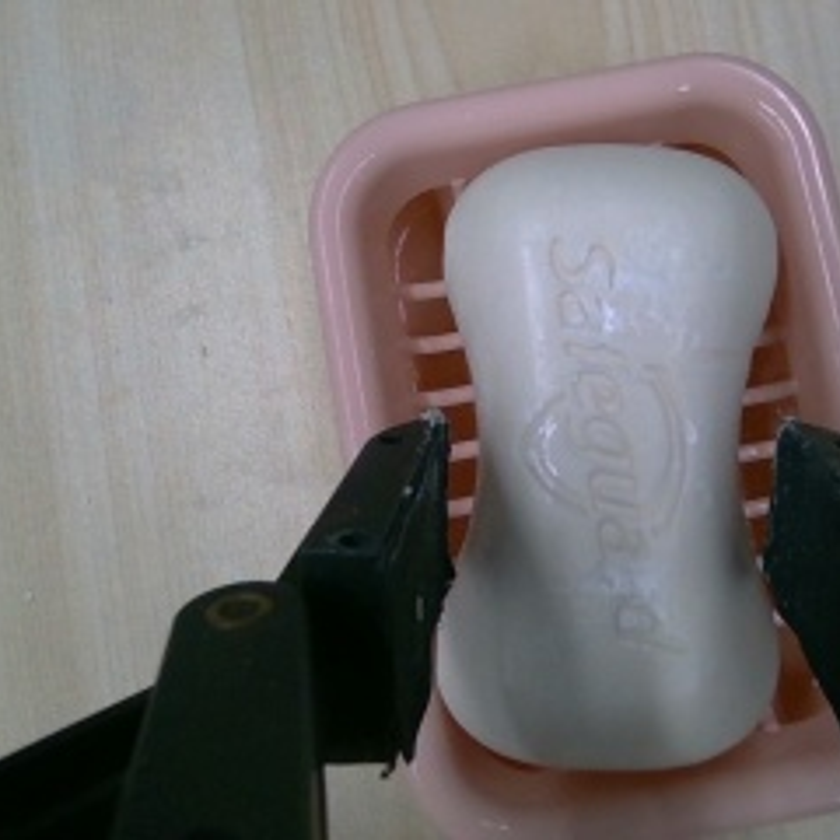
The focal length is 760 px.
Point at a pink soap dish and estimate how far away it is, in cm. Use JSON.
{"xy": [701, 103], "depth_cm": 12.3}
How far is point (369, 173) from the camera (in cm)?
11.9
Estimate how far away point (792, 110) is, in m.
0.121
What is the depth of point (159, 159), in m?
0.154
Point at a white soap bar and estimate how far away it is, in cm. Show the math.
Location: (610, 638)
Opposite edges: (607, 148), (607, 768)
Size in the image = 768 − 148 = 620 px
True size ≈ 7.3 cm
Distance = focal length × true size / size in the image = 760 × 7.3 / 620 = 8.9 cm
